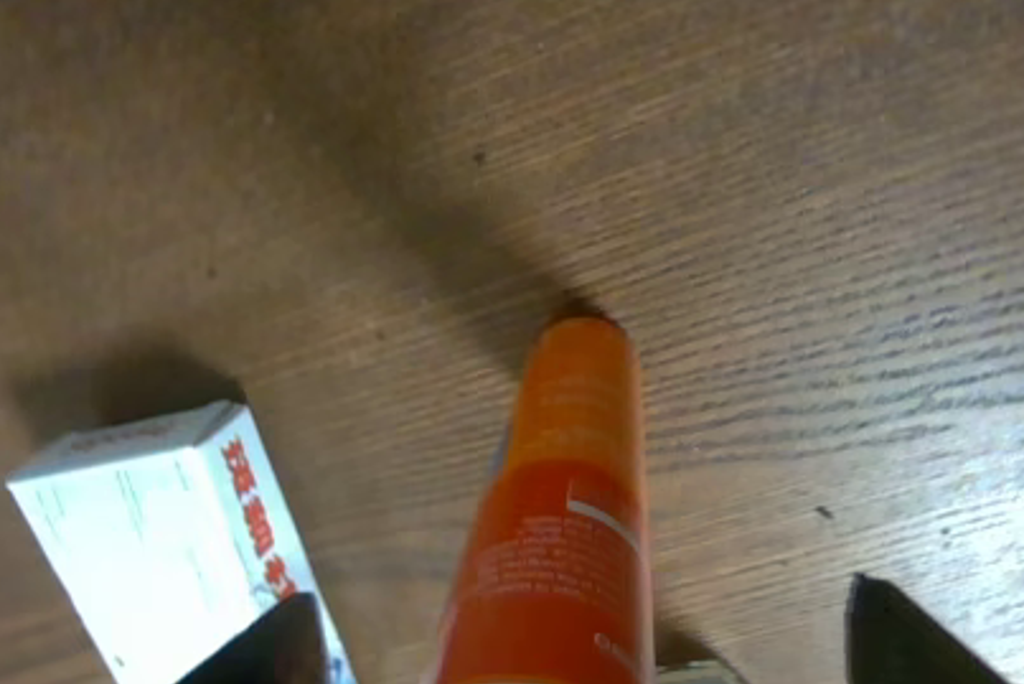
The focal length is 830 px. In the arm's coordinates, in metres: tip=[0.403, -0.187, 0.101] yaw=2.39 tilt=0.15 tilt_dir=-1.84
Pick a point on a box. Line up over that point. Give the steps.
Box: pixel (148, 494)
Where the gripper would land: (551, 626)
Error right in the picture ≈ -0.099 m
Error up in the picture ≈ -0.028 m (measured parallel to the ground, though from here the point appears above the landing spot)
Picture right, in the arm's axes = (cos(yaw), sin(yaw)) = (cos(2.39), sin(2.39)) = (-0.731, 0.683)
Picture up, in the arm's axes = (-sin(yaw), cos(yaw)) = (-0.683, -0.731)
Move = error right × picture right + error up × picture up = -0.099 × (-0.731, 0.683) + (-0.028) × (-0.683, -0.731) = (0.091, -0.047) m
New position = tip + move = (0.403, -0.187) + (0.091, -0.047) = (0.494, -0.234) m
Distance to move = √(0.091² + (-0.047)²) = 0.102 m
Lined up before moving (within 0.02 m)? 0.102 ≥ 0.02, so no
